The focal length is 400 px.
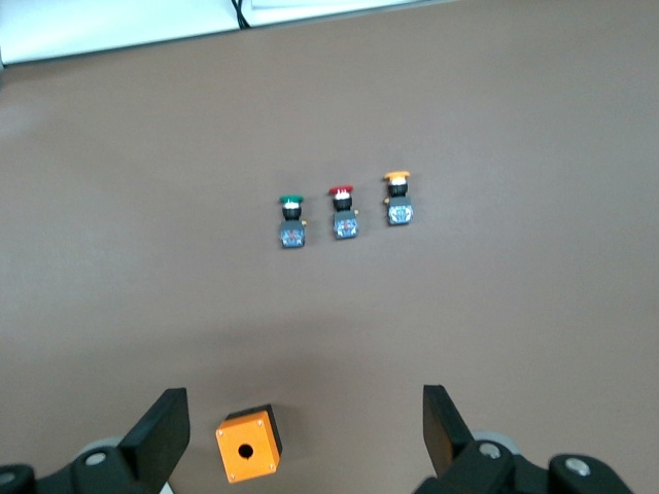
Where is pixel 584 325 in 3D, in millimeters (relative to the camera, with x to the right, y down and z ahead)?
(390, 119, 611)

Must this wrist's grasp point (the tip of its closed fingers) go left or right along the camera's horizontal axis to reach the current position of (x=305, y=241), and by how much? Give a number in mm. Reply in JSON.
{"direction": "left", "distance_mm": 31}

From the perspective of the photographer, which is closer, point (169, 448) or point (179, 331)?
point (169, 448)

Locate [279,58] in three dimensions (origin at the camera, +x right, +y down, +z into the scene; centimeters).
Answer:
(-8.4, -30.6, 63.5)

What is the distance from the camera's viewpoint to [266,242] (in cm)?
63.2

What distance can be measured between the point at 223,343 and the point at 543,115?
61.6 cm

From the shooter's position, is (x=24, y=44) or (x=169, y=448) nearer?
(x=169, y=448)

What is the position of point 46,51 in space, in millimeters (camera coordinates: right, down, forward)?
(-466, -322, 646)

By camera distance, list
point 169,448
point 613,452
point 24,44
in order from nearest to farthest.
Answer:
point 169,448 < point 613,452 < point 24,44

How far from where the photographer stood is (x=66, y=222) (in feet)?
2.11

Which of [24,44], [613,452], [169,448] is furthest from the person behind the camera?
[24,44]

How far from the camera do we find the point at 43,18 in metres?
0.65

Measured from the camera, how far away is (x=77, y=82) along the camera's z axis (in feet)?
2.12

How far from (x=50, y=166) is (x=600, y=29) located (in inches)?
35.53

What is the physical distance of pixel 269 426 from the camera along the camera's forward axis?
0.58 metres

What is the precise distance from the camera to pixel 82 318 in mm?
640

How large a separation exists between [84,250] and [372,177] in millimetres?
478

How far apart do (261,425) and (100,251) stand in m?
0.38

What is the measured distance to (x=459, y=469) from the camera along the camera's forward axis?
9.7 cm

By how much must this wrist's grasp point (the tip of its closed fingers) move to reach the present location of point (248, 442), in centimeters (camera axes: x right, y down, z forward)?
(-10.8, 21.6, 40.1)

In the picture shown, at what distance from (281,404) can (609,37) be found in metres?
0.77

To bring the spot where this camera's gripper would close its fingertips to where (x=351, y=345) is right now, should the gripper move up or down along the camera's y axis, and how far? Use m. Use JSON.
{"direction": "down", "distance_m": 0.091}

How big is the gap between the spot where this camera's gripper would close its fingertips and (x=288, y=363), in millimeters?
482

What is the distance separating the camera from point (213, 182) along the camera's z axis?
636 millimetres

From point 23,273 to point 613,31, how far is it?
1015 millimetres

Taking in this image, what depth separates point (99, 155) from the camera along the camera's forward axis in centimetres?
64.3
